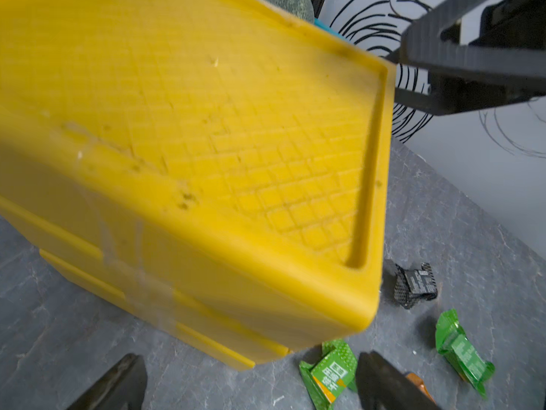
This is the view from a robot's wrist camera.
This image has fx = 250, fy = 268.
Needed: the hand-frame displacement taking the fingertips to the green packet near (x=475, y=370). No need to be exact. -> Approximately 0.28 m to the right, 0.20 m down and 0.13 m forward.
